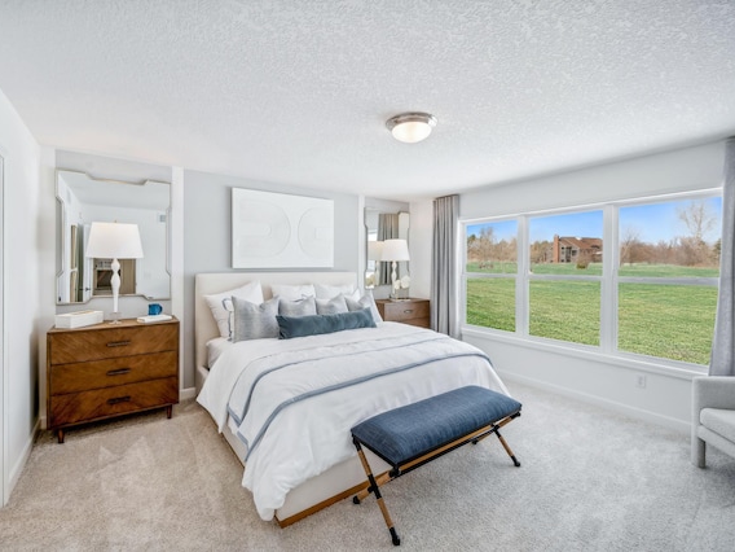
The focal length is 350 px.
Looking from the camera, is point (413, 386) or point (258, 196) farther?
point (258, 196)

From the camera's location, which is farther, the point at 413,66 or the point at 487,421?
the point at 487,421

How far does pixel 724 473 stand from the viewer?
7.84 feet

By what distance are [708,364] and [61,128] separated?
5570mm

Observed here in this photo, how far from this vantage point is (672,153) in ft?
10.2

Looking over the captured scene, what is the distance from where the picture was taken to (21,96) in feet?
6.70

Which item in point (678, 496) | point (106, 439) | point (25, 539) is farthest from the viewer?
point (106, 439)

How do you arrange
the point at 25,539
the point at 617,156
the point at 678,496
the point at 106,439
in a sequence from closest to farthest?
the point at 25,539 → the point at 678,496 → the point at 106,439 → the point at 617,156

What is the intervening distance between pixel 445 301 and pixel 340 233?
1.72 m

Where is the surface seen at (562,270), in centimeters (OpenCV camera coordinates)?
(234, -7, 433)

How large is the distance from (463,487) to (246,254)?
305 cm

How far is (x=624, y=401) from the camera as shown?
3.41 meters

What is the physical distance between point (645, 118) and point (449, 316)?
3.01 meters

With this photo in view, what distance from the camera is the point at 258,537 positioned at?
173 centimetres

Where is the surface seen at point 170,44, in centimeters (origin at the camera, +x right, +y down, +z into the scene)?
(-91, -106, 157)

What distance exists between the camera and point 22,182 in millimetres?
2353

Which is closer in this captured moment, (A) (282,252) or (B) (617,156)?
(B) (617,156)

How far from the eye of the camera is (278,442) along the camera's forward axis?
6.04ft

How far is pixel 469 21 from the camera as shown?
1.44m

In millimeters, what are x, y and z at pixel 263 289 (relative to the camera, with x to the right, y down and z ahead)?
(-1208, 157, 3979)

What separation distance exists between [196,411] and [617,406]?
400cm

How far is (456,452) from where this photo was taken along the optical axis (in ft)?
8.54

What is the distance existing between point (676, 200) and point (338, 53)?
11.0 ft
